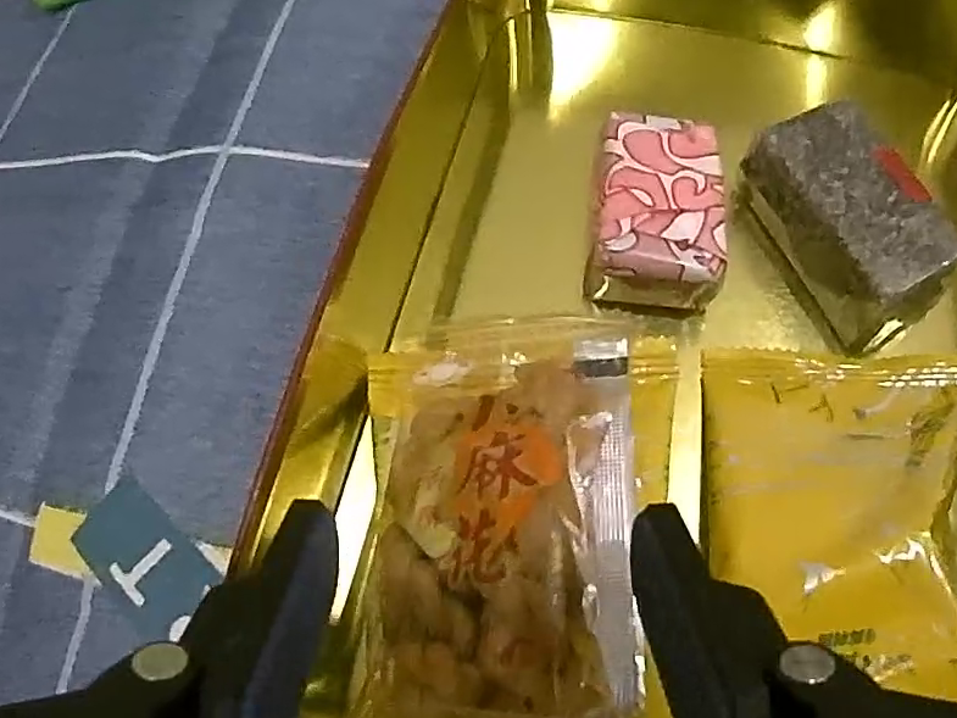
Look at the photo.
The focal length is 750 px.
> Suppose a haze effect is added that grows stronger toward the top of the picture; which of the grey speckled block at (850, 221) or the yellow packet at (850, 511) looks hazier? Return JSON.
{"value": "the grey speckled block"}
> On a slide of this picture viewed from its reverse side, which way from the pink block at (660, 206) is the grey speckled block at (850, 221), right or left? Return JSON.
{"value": "left"}
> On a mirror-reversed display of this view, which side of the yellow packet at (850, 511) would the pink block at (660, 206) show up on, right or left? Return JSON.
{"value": "right"}
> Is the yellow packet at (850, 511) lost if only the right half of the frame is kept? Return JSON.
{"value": "no"}
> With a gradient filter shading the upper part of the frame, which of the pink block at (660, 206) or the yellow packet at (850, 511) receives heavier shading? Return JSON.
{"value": "the pink block"}
